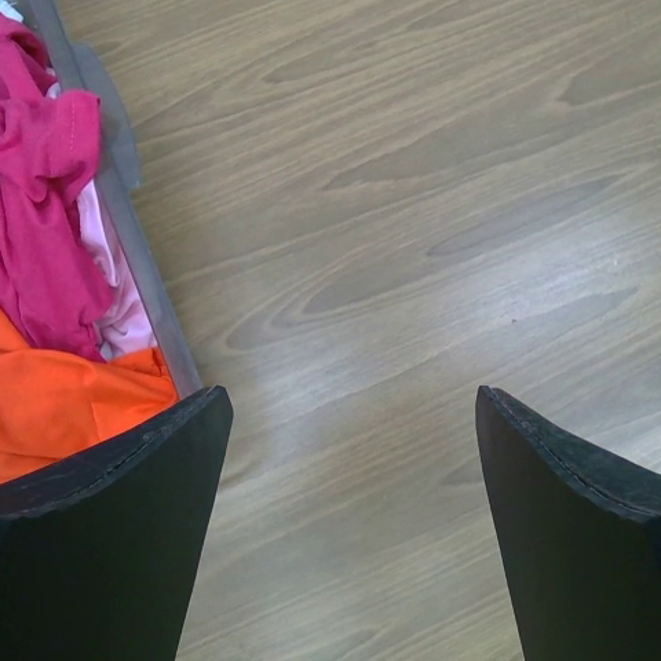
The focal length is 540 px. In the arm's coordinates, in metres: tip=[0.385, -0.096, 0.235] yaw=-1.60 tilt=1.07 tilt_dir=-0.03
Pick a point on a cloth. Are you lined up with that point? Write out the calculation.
Cloth: pixel (15, 409)
Going straight down, the gripper lands at: (359, 421)
Gap right in the picture ≈ -0.191 m
Gap up in the picture ≈ 0.004 m
Picture right, in the arm's axes = (cos(yaw), sin(yaw)) = (cos(-1.60), sin(-1.60)) = (-0.029, -1.000)
Picture up, in the arm's axes = (-sin(yaw), cos(yaw)) = (1.000, -0.029)
Move = gap right · picture right + gap up · picture up = -0.191 · (-0.029, -1.000) + 0.004 · (1.000, -0.029) = (0.010, 0.191) m
Target = tip + move = (0.385, -0.096) + (0.010, 0.191) = (0.395, 0.095) m
Length of the move = √(0.010² + 0.191²) = 0.191 m
Lined up (within 0.02 m)? 0.191 ≥ 0.02, so no
